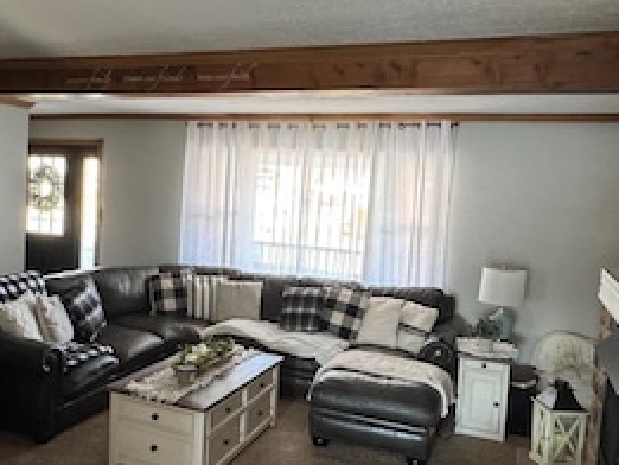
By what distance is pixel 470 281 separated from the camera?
533cm

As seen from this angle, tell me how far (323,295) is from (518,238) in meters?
1.63

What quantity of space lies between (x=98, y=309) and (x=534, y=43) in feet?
11.9

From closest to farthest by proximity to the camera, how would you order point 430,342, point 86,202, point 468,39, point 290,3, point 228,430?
point 290,3 → point 468,39 → point 228,430 → point 430,342 → point 86,202

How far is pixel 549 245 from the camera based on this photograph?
513cm

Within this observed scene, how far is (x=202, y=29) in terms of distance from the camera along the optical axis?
267 cm

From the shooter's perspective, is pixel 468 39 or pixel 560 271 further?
pixel 560 271

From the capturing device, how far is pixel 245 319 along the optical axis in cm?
535

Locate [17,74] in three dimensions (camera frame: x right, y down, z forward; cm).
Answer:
(-173, -93, 340)

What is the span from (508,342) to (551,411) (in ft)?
3.66

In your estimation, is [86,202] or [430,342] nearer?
[430,342]

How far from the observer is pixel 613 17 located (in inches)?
96.5

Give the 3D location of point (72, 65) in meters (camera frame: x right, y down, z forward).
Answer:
(-1.35, -0.94, 3.29)

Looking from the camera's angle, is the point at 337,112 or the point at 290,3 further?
the point at 337,112

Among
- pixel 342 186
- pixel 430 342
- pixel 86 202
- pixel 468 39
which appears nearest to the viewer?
pixel 468 39

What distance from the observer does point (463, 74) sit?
2.86 m

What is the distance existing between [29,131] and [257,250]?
284 cm

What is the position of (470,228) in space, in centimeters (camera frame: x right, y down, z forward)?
(129, -3, 530)

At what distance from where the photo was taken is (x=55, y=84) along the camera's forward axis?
3339 mm

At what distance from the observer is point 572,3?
227cm

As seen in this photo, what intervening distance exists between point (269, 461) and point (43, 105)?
3964 millimetres

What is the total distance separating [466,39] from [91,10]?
5.25 feet

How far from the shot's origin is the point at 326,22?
8.30ft
